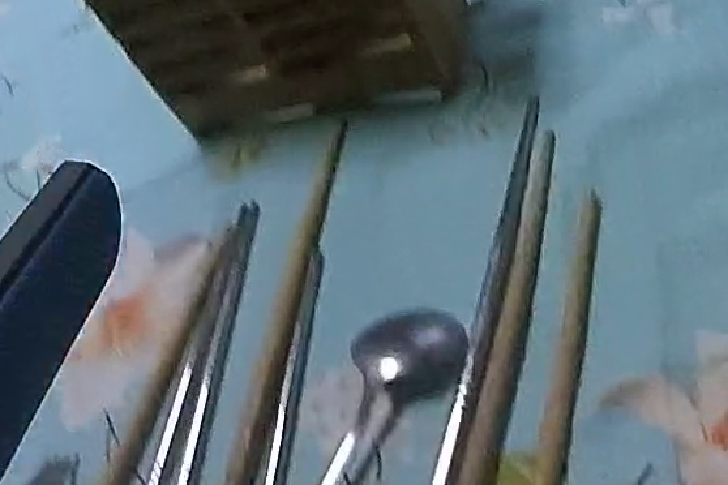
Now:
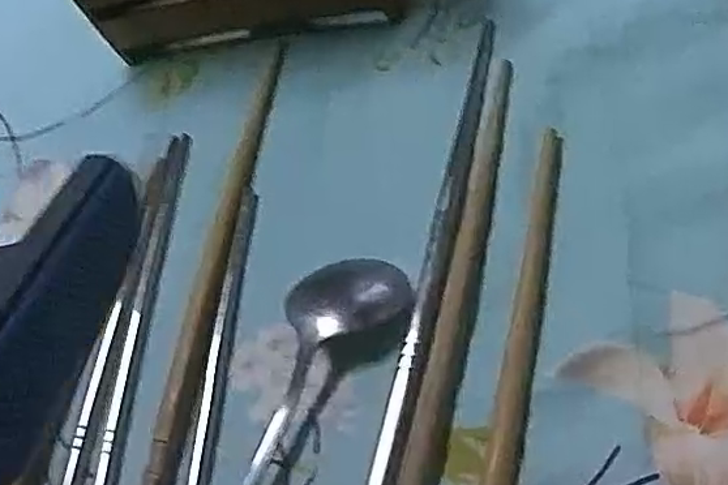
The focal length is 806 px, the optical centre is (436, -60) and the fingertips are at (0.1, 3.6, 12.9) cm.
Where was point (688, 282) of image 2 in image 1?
[712, 321]
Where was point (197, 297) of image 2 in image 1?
[268, 347]
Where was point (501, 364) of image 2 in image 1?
[546, 397]
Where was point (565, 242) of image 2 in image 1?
[603, 290]
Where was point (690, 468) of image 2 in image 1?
[715, 482]
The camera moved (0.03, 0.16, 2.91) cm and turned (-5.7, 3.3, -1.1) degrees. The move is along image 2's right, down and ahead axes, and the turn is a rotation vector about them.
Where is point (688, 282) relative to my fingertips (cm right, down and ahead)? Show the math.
Match in image 1: (712, 321)
Lens distortion: too large to triangulate
Estimated depth ≈ 18.2 cm
Right of the camera ≈ 6.3 cm
Down from the camera ≈ 8.6 cm
Offset = (right, down, depth) − fingertips = (6.3, 8.6, 18.2) − (0.1, 3.6, 12.9) = (6.2, 5.0, 5.3) cm
Between the fingers? no
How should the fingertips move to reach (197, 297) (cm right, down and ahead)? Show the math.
Match in image 1: (268, 347)
Lens distortion: too large to triangulate
Estimated depth ≈ 22.9 cm
Right of the camera ≈ -7.6 cm
Down from the camera ≈ 11.3 cm
Offset = (right, down, depth) − fingertips = (-7.6, 11.3, 22.9) − (0.1, 3.6, 12.9) = (-7.7, 7.7, 10.0) cm
Between the fingers? no
